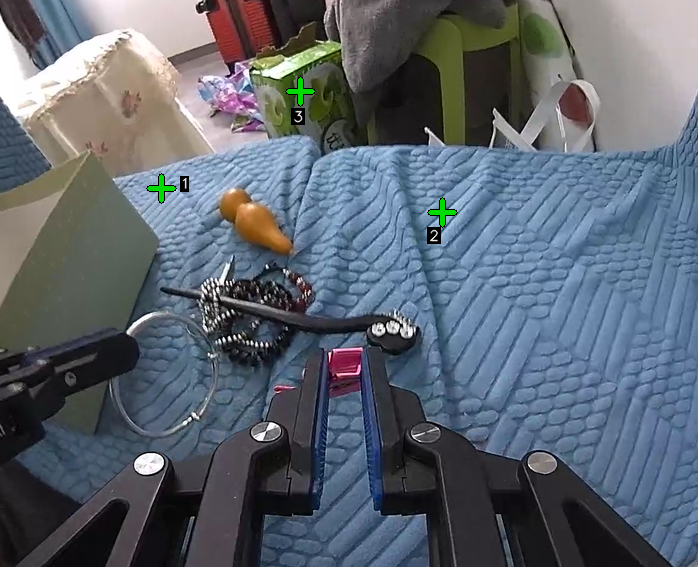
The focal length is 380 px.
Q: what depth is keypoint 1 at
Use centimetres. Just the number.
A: 35.8
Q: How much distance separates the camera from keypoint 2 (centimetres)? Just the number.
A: 26.7
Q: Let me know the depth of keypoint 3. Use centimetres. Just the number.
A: 64.5
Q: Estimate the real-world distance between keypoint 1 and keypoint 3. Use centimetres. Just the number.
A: 40.4
